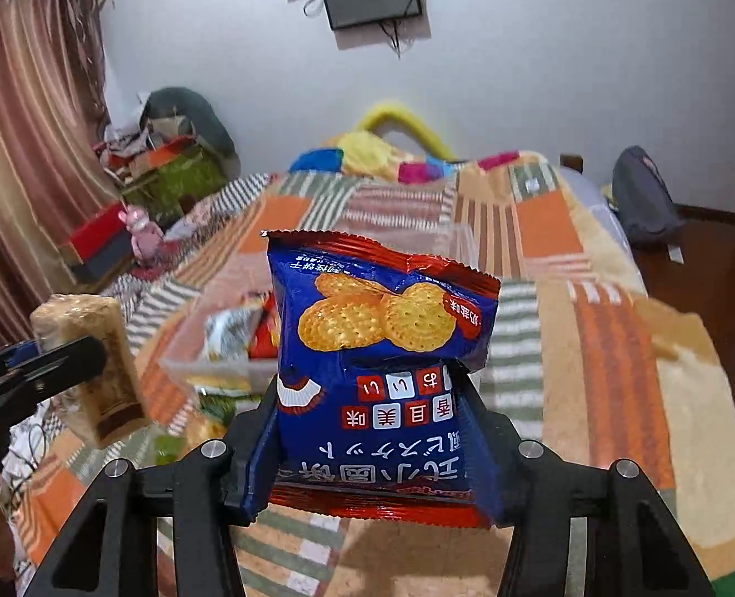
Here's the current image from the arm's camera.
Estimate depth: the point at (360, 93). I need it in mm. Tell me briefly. Maybe 1363 millimetres.
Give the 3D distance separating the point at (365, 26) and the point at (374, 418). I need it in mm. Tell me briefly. Just about 1591 millimetres.
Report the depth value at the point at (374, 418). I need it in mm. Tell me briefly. Roughly 87 millimetres.
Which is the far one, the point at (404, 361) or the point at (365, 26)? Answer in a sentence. The point at (365, 26) is farther.
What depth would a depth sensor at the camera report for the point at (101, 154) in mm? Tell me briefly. About 1397 millimetres from the camera.
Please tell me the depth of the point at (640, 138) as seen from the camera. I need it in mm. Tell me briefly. Around 1099 millimetres.
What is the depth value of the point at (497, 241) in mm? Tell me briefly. Roughly 524 millimetres.
